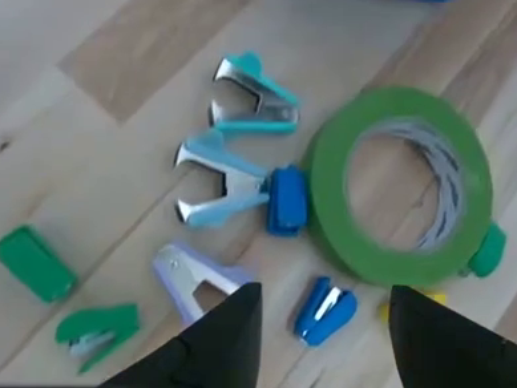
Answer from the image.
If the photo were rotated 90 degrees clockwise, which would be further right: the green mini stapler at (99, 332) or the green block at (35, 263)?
the green block
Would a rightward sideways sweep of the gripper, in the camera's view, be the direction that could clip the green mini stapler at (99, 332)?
no
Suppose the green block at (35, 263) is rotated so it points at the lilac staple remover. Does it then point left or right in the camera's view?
right
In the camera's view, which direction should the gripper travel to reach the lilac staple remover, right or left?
left
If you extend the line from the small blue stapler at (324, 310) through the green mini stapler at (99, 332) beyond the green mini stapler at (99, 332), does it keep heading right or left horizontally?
left
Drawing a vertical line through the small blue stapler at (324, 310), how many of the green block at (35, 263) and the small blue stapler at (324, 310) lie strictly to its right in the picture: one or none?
none
